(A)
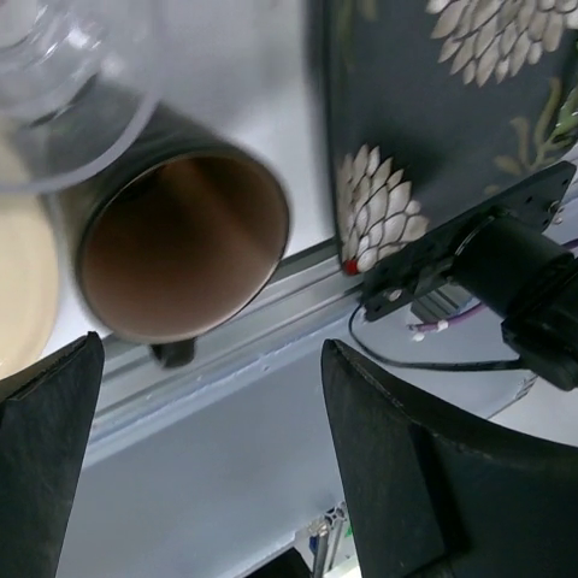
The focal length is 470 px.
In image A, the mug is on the left.
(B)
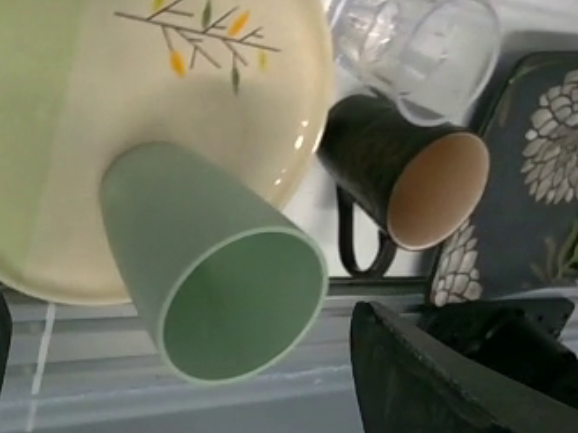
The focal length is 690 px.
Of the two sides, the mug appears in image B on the right.
